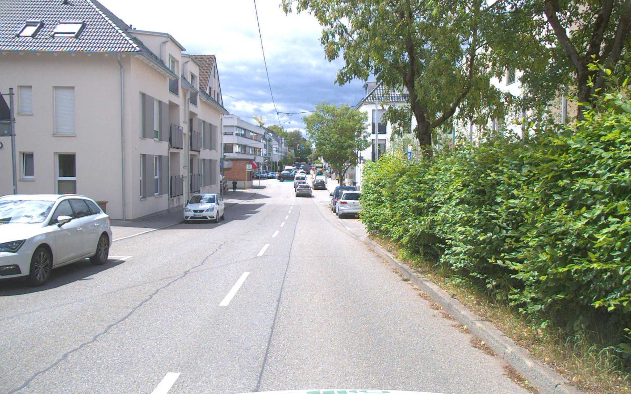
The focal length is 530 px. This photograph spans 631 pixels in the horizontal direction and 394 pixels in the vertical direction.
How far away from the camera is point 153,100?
28.0 metres

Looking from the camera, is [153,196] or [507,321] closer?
[507,321]

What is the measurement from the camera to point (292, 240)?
17.2 m

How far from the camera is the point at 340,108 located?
146 feet

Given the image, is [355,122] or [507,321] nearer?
[507,321]

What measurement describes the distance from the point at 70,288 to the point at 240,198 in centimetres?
4954

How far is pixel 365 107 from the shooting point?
5552 cm

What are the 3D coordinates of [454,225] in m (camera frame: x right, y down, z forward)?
(1.99, 0.45, 7.89)

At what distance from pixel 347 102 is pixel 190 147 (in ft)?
46.4

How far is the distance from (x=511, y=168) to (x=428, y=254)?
567 cm

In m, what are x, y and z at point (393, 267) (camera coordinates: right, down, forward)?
(1.49, 1.45, 10.92)

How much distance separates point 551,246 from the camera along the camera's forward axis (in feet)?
14.5

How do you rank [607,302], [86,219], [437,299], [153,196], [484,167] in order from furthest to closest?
[153,196]
[86,219]
[437,299]
[484,167]
[607,302]

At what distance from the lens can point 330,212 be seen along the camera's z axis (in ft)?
119

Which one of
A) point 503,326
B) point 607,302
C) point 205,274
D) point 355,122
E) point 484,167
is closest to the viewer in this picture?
point 607,302

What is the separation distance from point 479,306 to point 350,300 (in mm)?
1883

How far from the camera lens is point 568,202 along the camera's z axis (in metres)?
4.13

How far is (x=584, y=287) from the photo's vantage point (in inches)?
166

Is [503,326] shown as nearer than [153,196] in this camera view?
Yes

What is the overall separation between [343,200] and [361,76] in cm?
1904

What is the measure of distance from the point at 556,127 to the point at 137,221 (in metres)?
22.3

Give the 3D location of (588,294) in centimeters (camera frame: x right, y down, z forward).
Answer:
(214, 77, 423)

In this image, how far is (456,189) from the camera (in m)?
6.81
